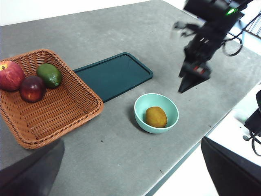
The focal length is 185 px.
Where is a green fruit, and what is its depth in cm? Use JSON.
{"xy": [50, 74], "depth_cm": 49.6}
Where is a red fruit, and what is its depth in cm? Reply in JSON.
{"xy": [10, 74], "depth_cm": 45.4}
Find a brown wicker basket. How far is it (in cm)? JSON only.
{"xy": [61, 110], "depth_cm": 48.6}
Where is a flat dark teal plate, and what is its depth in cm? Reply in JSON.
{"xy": [114, 74], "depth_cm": 63.0}
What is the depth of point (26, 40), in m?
0.67
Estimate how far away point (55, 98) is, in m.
0.51
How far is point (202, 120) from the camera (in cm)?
56.1
